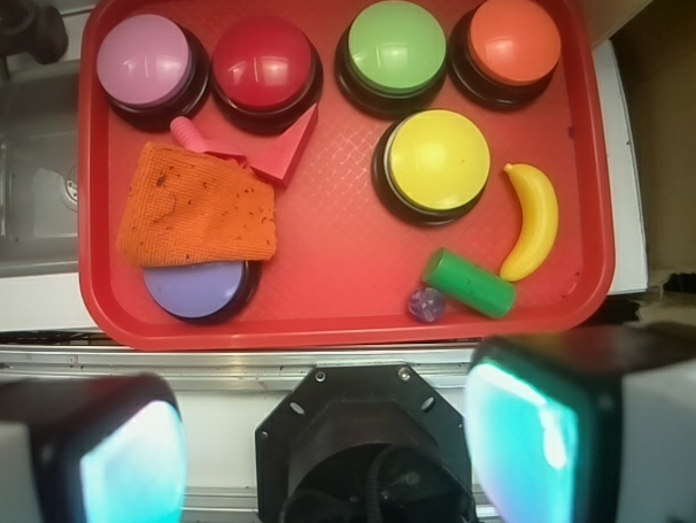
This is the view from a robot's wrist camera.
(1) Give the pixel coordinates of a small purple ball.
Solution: (x=425, y=304)
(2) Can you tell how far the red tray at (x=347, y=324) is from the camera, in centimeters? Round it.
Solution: 28
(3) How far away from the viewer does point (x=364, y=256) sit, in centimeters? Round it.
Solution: 29
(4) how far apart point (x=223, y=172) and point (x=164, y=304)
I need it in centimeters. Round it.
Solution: 10
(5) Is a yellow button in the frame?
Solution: Yes
